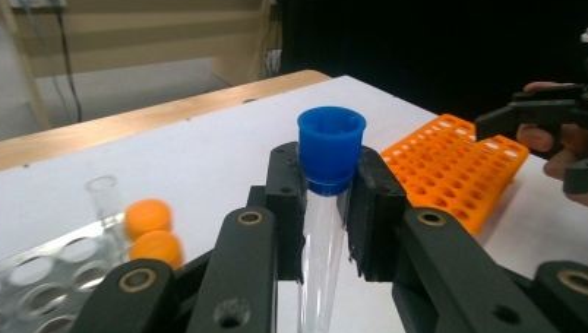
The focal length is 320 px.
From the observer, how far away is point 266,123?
492 mm

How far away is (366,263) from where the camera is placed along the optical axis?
87mm

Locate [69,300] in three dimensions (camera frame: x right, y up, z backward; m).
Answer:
(-0.117, -0.070, -0.161)

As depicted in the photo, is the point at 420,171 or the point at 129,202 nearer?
the point at 129,202

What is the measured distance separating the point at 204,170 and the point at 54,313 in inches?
9.26

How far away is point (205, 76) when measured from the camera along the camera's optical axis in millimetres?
2343

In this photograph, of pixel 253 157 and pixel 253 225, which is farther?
pixel 253 157

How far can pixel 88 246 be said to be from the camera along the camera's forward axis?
0.188m

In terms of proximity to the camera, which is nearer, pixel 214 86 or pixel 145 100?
pixel 145 100

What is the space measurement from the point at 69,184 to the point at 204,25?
1527mm

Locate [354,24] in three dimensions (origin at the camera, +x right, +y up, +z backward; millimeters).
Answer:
(266, 627, -1393)

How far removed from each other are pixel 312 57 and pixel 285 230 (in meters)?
1.576

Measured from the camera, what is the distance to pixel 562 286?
58mm

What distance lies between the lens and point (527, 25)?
3.080 ft

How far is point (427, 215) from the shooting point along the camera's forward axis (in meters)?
0.077

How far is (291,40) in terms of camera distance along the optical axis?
1.514m

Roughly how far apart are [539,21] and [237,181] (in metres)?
1.040

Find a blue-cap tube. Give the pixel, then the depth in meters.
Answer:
(328, 202), 0.096 meters
